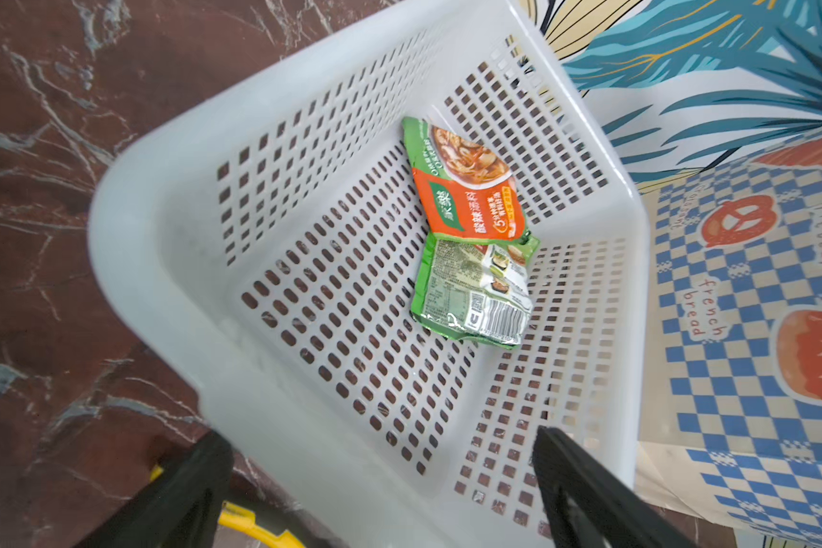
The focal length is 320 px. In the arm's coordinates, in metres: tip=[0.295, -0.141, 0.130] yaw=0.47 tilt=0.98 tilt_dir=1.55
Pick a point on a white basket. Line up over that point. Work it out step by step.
White basket: pixel (260, 222)
Going straight down, the gripper lands at: (267, 415)
Gap right in the image ≈ -0.025 m
Gap up in the image ≈ 0.095 m
Image right, in the arm's axes = (cos(yaw), sin(yaw)) = (cos(0.47), sin(0.47)) = (0.892, 0.453)
Image up, in the arm's axes = (-sin(yaw), cos(yaw)) = (-0.453, 0.892)
Move = gap right · image right + gap up · image up = -0.025 · (0.892, 0.453) + 0.095 · (-0.453, 0.892) = (-0.065, 0.073) m
Goal = tip + move = (0.295, -0.141) + (-0.065, 0.073) = (0.230, -0.068) m
Distance to move = √((-0.065)² + 0.073²) = 0.098 m
Lined up before moving (within 0.02 m)? 0.098 ≥ 0.02, so no
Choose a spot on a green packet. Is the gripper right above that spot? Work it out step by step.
Green packet: pixel (473, 302)
Going straight down, the gripper lands at: (267, 415)
Gap right in the image ≈ 0.149 m
Gap up in the image ≈ 0.076 m
Image right, in the arm's axes = (cos(yaw), sin(yaw)) = (cos(0.47), sin(0.47)) = (0.892, 0.453)
Image up, in the arm's axes = (-sin(yaw), cos(yaw)) = (-0.453, 0.892)
Move = gap right · image right + gap up · image up = 0.149 · (0.892, 0.453) + 0.076 · (-0.453, 0.892) = (0.098, 0.135) m
Goal = tip + move = (0.295, -0.141) + (0.098, 0.135) = (0.393, -0.006) m
Distance to move = √(0.098² + 0.135²) = 0.167 m
Lined up (within 0.02 m)? 0.167 ≥ 0.02, so no
